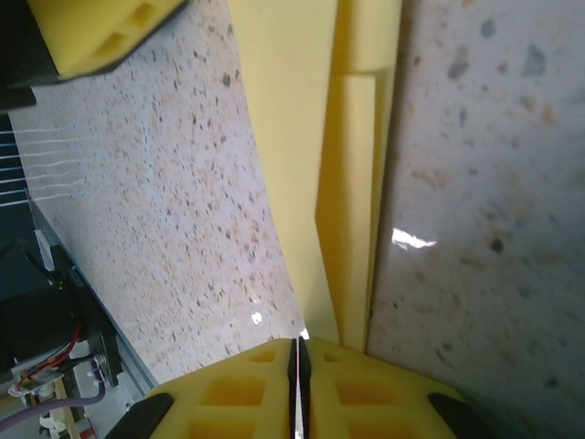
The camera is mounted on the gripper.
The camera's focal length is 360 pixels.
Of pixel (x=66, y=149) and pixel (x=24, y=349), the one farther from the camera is pixel (x=24, y=349).
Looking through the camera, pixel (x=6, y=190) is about 541mm away.
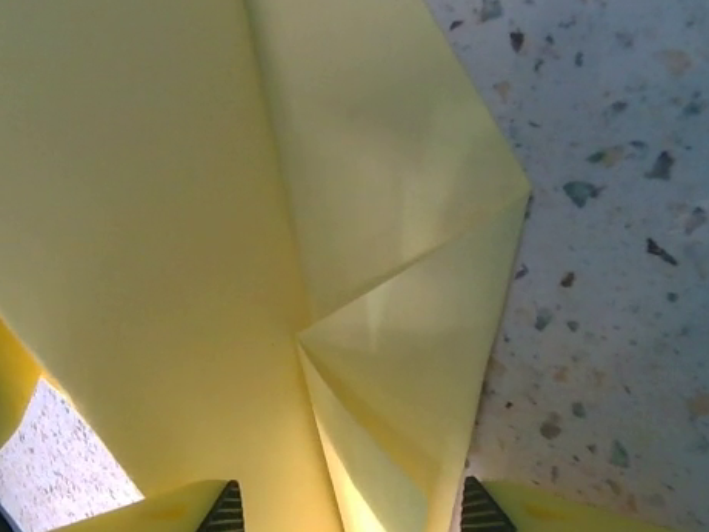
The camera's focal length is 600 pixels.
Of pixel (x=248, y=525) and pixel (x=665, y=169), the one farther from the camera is pixel (x=248, y=525).
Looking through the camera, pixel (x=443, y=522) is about 104mm away.
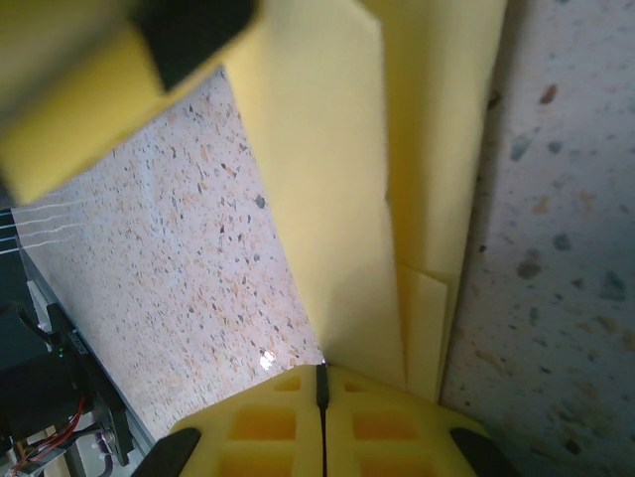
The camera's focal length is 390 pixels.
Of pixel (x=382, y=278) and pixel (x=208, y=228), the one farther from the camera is pixel (x=208, y=228).
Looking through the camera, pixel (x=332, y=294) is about 82mm away.
